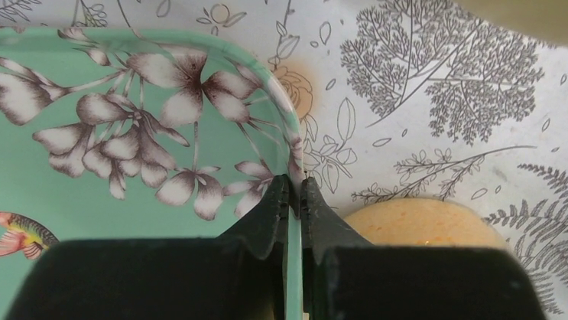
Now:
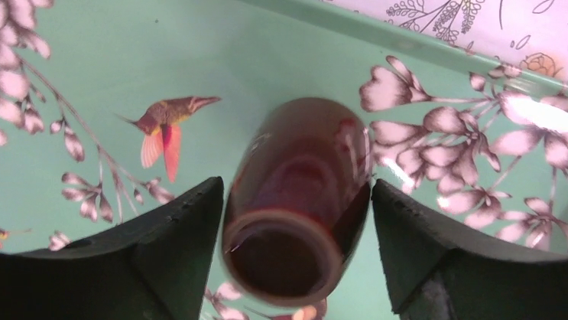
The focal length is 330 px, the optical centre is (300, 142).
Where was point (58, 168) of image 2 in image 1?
out of view
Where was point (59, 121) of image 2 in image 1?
out of view
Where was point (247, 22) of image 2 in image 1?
out of view
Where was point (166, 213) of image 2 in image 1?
on the gripper
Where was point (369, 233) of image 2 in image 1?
hidden
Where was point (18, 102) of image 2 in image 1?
out of view
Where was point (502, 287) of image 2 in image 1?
on the gripper
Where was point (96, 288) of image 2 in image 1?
on the gripper
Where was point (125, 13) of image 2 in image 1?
out of view
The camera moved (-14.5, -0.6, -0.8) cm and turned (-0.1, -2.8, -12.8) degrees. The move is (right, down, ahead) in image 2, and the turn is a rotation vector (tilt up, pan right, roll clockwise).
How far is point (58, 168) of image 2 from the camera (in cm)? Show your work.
In image 1: out of view, so can't triangulate
Estimated depth: about 22.5 cm
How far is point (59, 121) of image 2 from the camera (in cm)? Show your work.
In image 1: out of view, so can't triangulate
Estimated depth: about 20.9 cm
